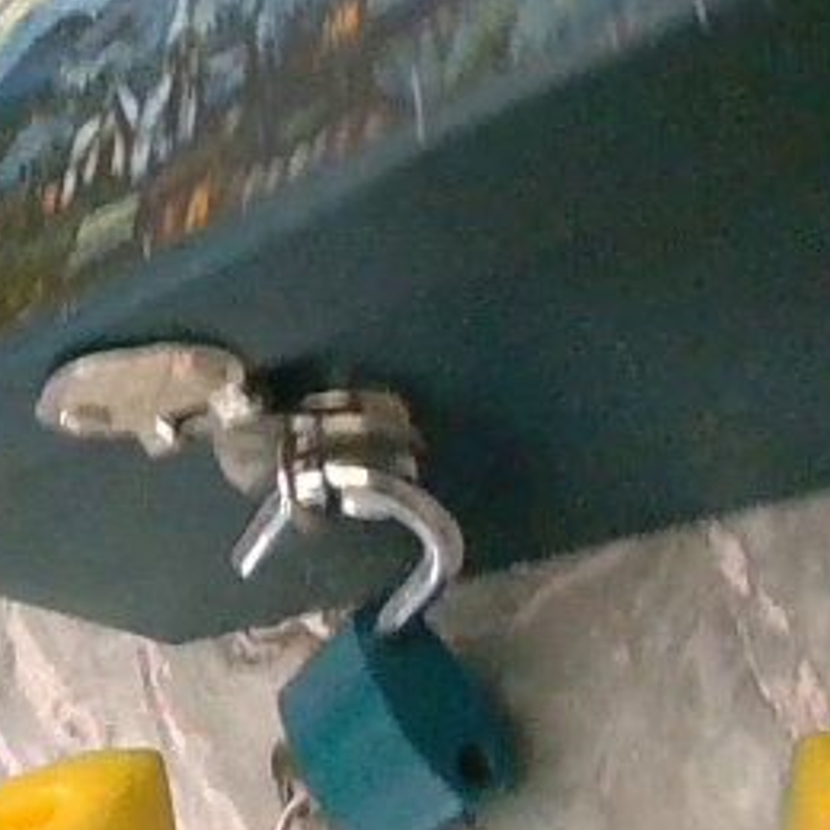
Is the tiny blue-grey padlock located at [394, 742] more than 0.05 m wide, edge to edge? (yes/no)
No.
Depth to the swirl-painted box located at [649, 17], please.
7.0 cm.
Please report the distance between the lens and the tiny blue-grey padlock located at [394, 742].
13.3 cm.
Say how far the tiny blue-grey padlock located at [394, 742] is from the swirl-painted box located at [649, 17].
9.0 cm.
